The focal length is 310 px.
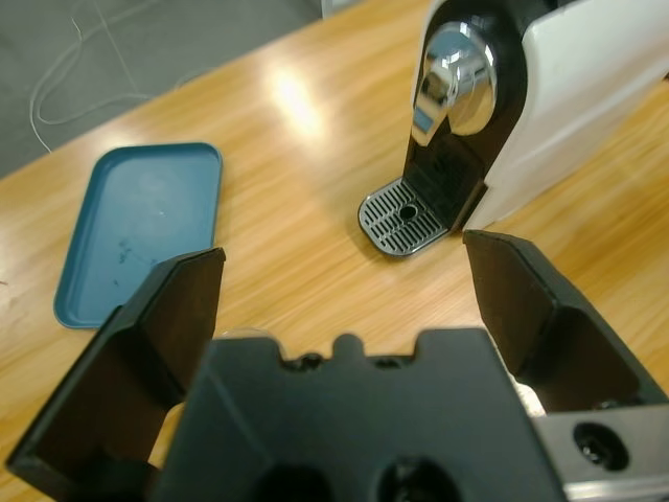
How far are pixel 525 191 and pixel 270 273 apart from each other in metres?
0.284

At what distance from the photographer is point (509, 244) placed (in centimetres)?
9.2

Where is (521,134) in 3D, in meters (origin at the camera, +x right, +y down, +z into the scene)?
(0.114, -0.087, 0.196)

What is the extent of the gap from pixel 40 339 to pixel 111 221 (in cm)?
15.3

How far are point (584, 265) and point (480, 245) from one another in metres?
0.311

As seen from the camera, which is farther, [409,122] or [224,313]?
[409,122]

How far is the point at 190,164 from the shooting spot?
40.5 centimetres

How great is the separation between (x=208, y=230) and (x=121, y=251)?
0.106 meters

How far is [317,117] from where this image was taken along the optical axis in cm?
42.4

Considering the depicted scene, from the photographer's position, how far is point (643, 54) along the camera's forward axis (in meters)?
0.198

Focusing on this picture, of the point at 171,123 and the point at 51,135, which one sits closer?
the point at 171,123

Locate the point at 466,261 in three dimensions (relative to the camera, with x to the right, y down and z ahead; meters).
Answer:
(0.138, -0.010, 0.343)

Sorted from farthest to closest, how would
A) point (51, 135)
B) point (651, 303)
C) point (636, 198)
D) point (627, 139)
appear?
1. point (51, 135)
2. point (627, 139)
3. point (636, 198)
4. point (651, 303)

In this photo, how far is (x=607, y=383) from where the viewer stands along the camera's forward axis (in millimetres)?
63

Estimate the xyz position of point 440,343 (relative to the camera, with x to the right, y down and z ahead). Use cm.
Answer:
(1.8, 1.3, 5.6)

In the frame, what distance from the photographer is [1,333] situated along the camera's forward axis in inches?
13.46

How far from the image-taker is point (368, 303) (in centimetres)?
33.3

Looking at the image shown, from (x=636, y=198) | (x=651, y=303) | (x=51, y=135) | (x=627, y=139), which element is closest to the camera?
(x=651, y=303)

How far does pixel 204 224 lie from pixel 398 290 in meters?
0.243

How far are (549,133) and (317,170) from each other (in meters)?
0.252

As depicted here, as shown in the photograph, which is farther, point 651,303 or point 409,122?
point 409,122

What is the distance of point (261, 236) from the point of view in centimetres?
36.8

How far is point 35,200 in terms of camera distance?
402mm
